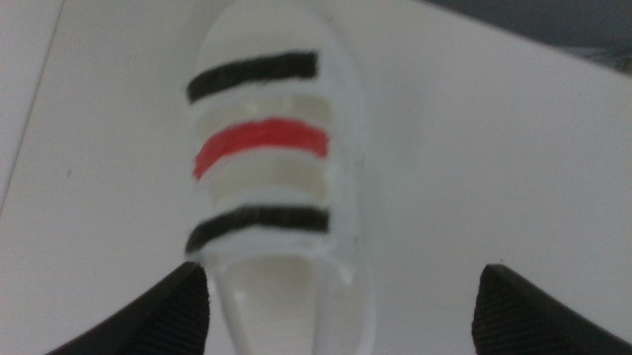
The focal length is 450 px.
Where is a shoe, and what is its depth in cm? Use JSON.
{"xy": [281, 187], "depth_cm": 13.1}
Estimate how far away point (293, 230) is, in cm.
12.7
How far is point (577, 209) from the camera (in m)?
0.156
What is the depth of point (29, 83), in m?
0.198
